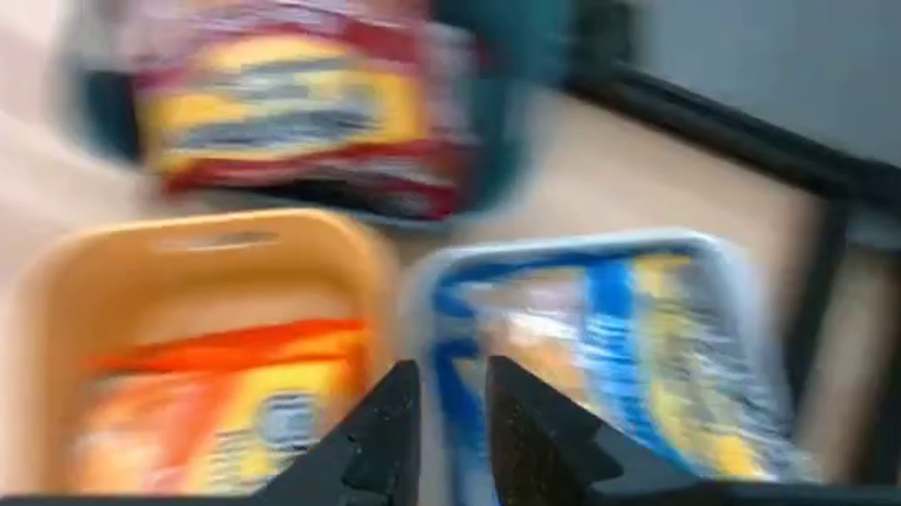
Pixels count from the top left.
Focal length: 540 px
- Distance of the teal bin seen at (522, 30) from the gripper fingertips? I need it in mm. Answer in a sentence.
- The teal bin is 233 millimetres away.
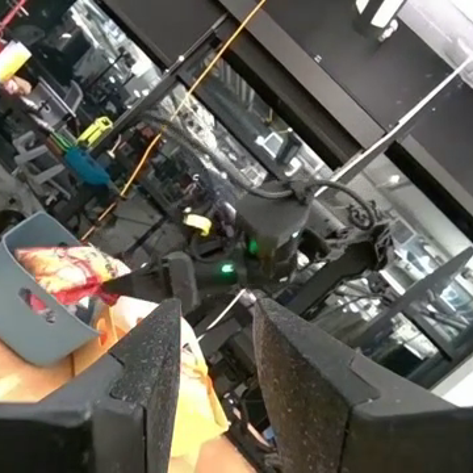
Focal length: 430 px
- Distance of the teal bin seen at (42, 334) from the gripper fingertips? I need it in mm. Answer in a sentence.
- The teal bin is 368 millimetres away.
